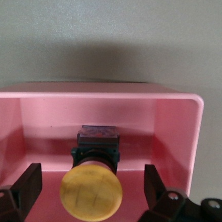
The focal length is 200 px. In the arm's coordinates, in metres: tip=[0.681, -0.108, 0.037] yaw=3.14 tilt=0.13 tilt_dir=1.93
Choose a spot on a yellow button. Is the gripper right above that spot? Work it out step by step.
Yellow button: pixel (91, 193)
Spot straight below the gripper: (94, 171)
Offset right in the picture ≈ -0.001 m
Offset up in the picture ≈ 0.013 m (as if seen from straight overhead; perspective puts the point's pixel below the landing spot)
Picture right, in the arm's axes = (cos(yaw), sin(yaw)) = (cos(3.14), sin(3.14)) = (-1.000, 0.002)
Picture up, in the arm's axes = (-sin(yaw), cos(yaw)) = (-0.002, -1.000)
Move = offset right * picture right + offset up * picture up = -0.001 * (-1.000, 0.002) + 0.013 * (-0.002, -1.000) = (0.001, -0.013) m
Target = tip + move = (0.681, -0.108) + (0.001, -0.013) = (0.682, -0.121) m
Length of the move = sqrt(0.001^2 + (-0.013)^2) = 0.013 m
Lined up (within 0.02 m)? 0.013 < 0.02, so yes
